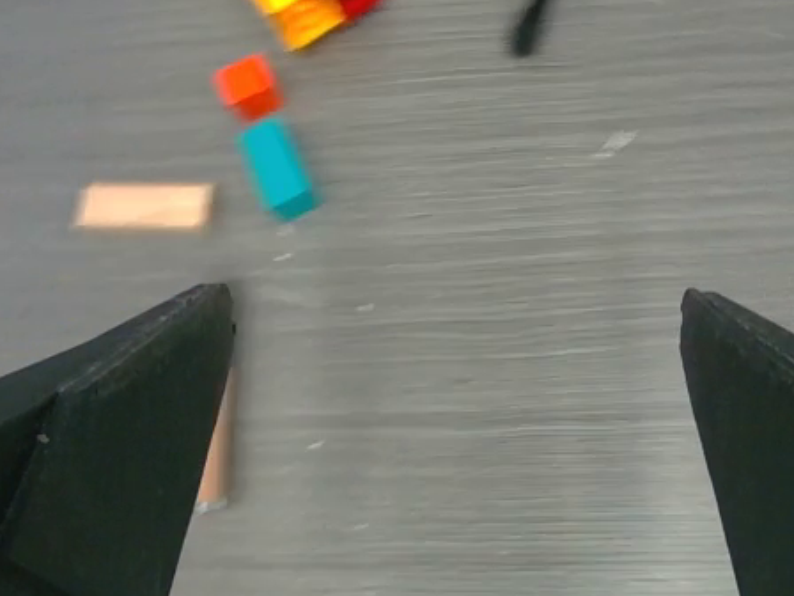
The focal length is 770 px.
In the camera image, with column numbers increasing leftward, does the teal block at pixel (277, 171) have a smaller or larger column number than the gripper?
larger
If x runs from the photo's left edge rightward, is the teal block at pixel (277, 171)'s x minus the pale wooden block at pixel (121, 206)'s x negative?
no
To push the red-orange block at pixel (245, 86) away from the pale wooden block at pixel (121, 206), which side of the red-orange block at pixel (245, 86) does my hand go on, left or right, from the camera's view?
left
